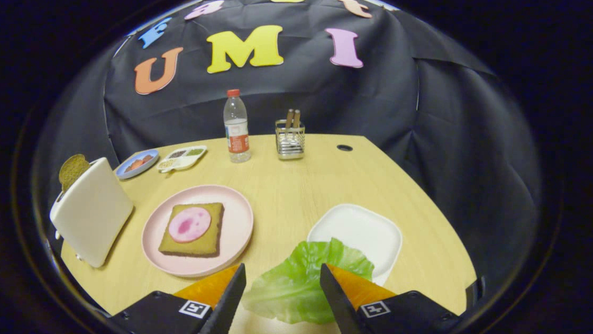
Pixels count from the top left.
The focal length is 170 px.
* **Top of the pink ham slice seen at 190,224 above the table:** 2.6 cm
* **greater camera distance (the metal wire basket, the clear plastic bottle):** the metal wire basket
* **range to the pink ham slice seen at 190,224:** 23.9 cm
